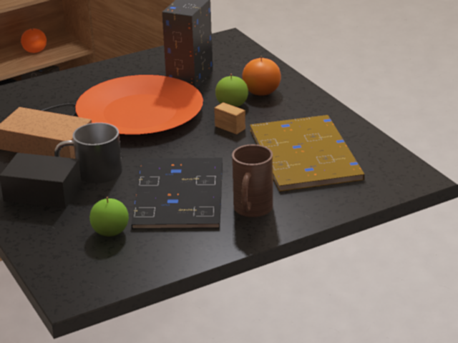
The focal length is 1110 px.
> Between the surface at (11, 28) and the box at (188, 41), what's closest to the camera?
box at (188, 41)
> Between the surface at (234, 103) and the surface at (261, 270), what's closest to the camera?
surface at (234, 103)
> I want to know how far the surface at (235, 113) is from the camera. Measure in feet. Digits only.
7.0
> What distance separates the surface at (11, 28) from the box at (188, 41)? Measure in feet. Digits only.
3.9
